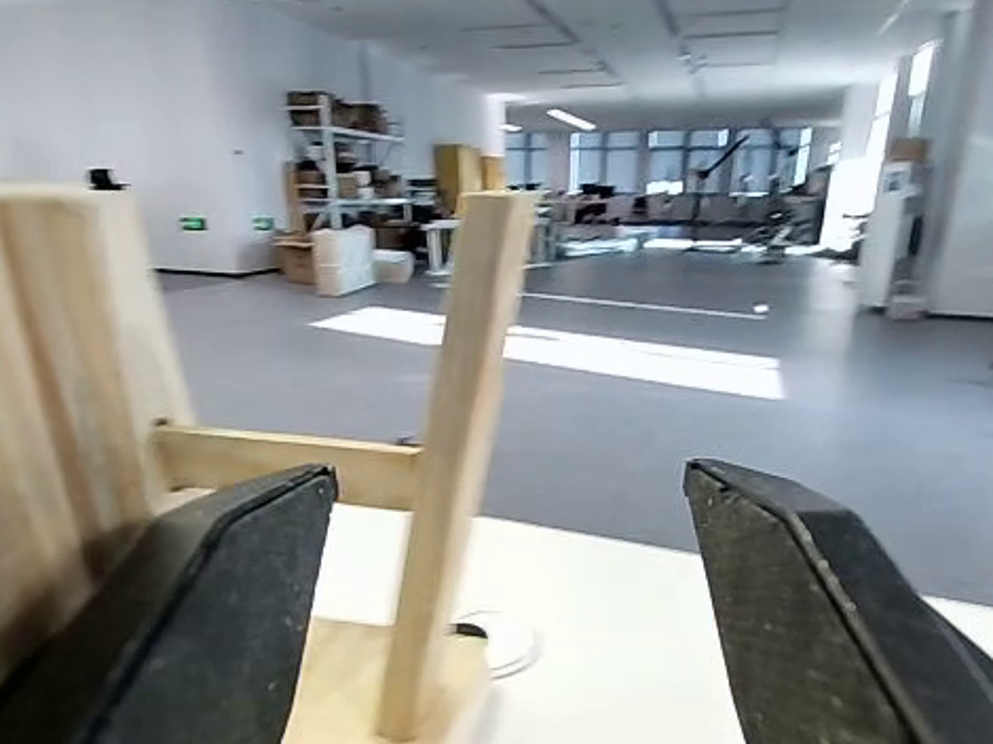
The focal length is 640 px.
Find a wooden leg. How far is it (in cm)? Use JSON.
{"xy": [497, 227], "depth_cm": 20.8}
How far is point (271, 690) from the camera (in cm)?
8.2
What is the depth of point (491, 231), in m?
0.21
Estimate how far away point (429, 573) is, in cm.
24.5
